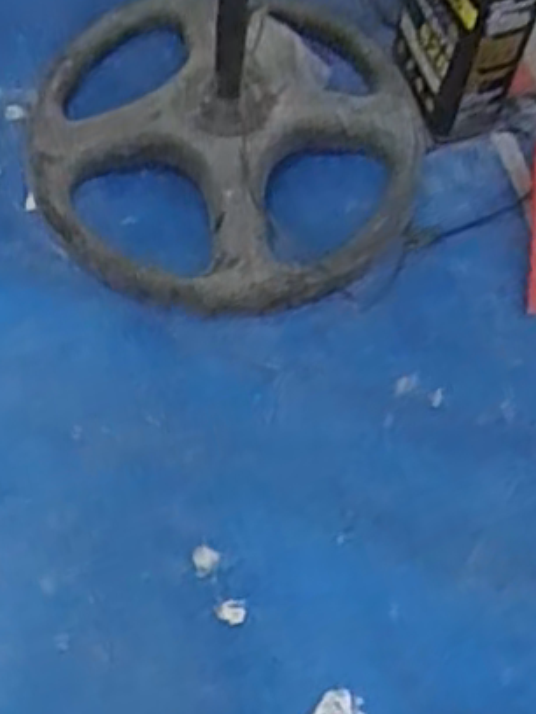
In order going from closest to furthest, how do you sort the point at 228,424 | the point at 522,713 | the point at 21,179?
the point at 522,713 < the point at 228,424 < the point at 21,179

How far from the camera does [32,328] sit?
117.9cm

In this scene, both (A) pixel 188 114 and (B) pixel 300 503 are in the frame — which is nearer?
(B) pixel 300 503

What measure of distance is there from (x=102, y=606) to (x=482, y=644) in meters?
0.385

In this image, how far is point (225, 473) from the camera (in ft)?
3.727

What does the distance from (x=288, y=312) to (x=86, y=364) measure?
0.233 meters

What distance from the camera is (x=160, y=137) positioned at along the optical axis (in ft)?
4.134

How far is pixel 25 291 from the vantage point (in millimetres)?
1208

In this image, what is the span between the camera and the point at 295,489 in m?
1.130

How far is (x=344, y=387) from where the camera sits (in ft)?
3.882

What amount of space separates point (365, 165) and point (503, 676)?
60.0 centimetres

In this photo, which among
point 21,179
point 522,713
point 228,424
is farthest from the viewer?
point 21,179

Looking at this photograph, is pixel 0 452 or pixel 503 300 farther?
pixel 503 300

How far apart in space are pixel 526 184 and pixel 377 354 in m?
0.285

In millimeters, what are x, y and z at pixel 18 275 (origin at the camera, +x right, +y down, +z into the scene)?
(-286, -93, 1225)

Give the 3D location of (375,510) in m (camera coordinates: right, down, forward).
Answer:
(0.113, 0.161, 1.122)

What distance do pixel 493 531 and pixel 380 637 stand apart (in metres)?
0.166

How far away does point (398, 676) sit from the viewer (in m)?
1.051

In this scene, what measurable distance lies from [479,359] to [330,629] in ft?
1.145

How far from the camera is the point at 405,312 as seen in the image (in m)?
1.229

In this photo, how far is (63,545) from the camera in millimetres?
1094

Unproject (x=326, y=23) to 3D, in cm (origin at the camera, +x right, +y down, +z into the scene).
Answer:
(7.0, -40.7, 138.8)

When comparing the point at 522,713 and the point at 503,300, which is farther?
the point at 503,300
